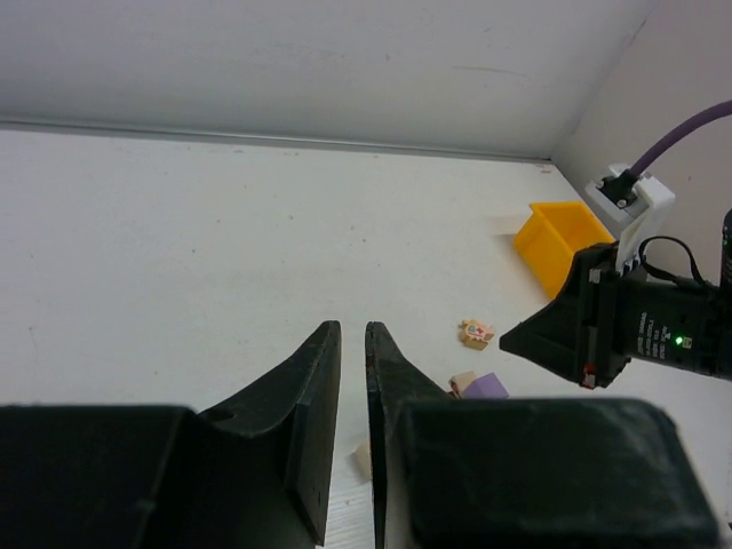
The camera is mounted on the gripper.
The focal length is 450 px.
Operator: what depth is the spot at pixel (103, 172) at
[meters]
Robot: about 0.566 m
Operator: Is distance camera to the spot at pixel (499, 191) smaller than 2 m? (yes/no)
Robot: yes
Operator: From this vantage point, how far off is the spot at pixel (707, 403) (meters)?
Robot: about 0.612 m
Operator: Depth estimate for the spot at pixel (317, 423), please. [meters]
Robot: about 0.094 m
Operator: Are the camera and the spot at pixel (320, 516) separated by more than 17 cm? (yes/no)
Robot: no
